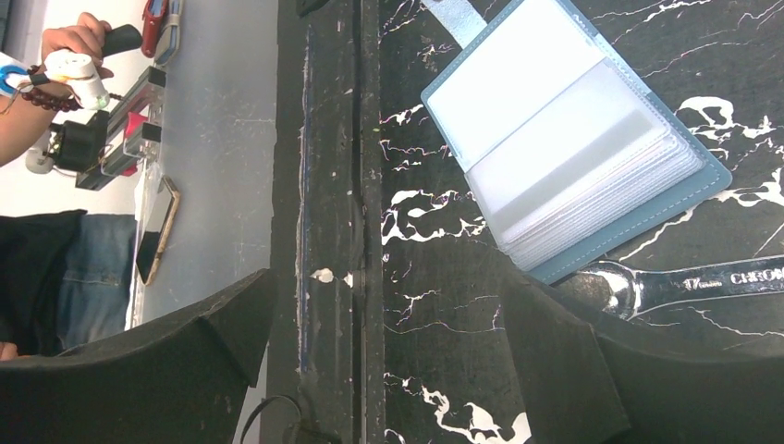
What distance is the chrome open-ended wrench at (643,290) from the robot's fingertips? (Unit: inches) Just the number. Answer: 5.0
